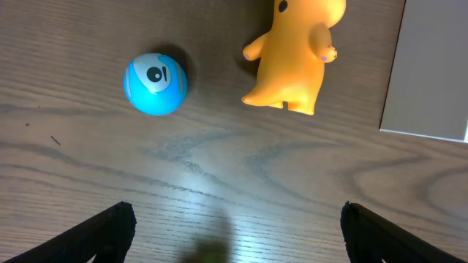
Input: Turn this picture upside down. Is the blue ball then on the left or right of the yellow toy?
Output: Right
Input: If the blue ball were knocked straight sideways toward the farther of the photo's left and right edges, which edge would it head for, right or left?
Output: Right
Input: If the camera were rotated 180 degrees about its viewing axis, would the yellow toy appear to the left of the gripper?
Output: Yes
